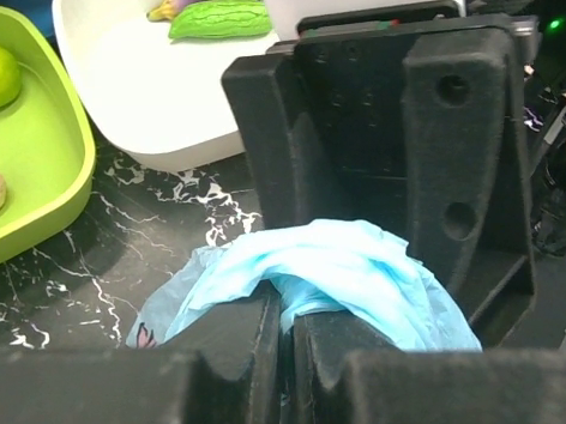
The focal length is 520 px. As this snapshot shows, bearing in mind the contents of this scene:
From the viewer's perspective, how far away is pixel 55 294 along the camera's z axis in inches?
19.27

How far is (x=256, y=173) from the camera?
16.5 cm

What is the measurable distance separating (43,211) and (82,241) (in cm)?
8.1

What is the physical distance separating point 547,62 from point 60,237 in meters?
0.453

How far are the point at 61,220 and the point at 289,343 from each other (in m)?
0.436

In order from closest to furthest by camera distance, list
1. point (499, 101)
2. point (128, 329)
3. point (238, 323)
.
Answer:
point (238, 323) → point (499, 101) → point (128, 329)

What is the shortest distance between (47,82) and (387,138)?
1.679 ft

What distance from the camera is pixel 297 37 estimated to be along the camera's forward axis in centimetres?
16.2

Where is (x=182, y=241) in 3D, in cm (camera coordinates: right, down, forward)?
(-10.0, 2.9, 52.1)

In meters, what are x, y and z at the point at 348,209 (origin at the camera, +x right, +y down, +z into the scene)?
(0.023, -0.001, 0.180)

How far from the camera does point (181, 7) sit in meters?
0.634

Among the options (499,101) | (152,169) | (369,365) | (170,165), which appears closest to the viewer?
(369,365)

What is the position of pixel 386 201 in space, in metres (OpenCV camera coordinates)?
(0.035, -0.003, 0.174)

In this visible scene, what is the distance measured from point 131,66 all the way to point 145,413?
25.00 inches

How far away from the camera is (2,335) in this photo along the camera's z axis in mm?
470

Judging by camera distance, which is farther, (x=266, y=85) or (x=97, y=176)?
(x=97, y=176)

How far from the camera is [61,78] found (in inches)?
19.81

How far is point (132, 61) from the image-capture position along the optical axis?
61.7 cm

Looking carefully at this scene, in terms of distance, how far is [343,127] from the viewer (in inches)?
6.33

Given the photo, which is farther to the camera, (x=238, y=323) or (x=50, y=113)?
(x=50, y=113)

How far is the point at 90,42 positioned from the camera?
60.2 cm

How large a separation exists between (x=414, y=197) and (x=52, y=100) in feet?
1.744

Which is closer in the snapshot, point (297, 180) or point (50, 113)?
point (297, 180)
